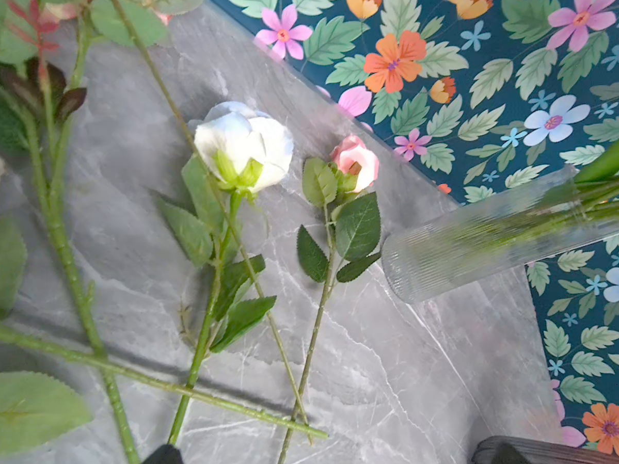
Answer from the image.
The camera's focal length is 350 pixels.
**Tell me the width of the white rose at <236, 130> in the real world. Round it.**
I'd estimate 6 centimetres.

